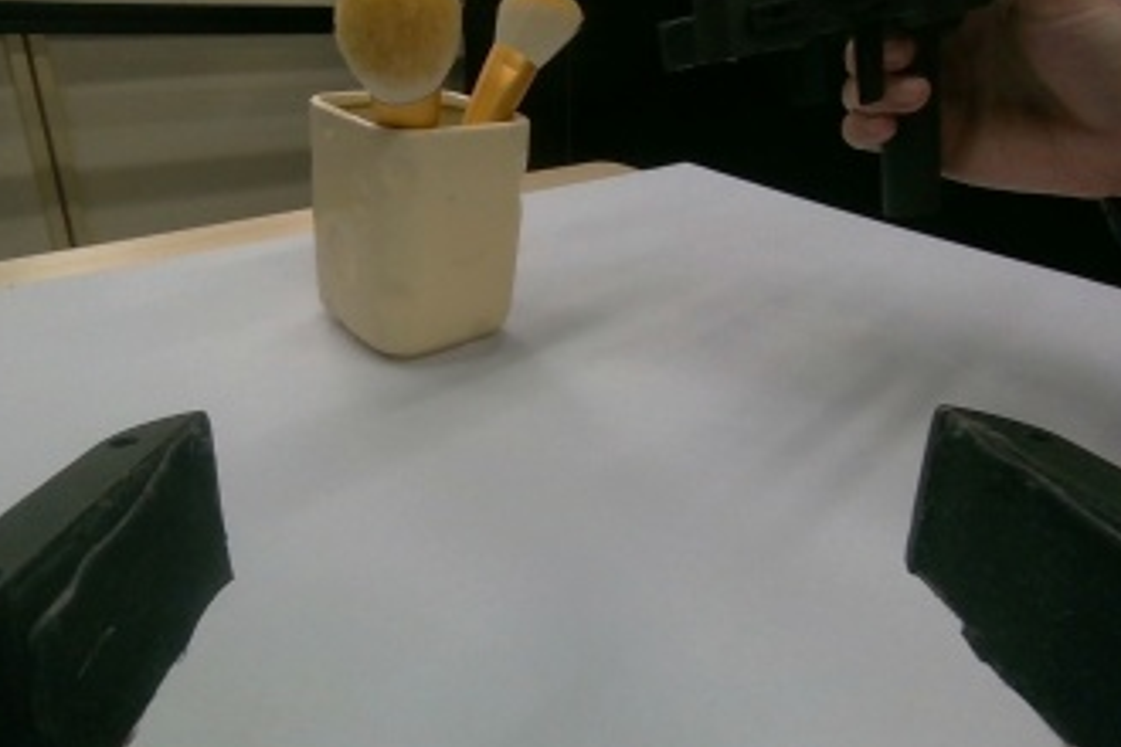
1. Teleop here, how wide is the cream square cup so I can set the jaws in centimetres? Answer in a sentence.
In reality, the cream square cup is 10 centimeters wide.
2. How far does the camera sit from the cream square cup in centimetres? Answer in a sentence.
Judging by eye, the cream square cup is 31 centimeters from the camera.
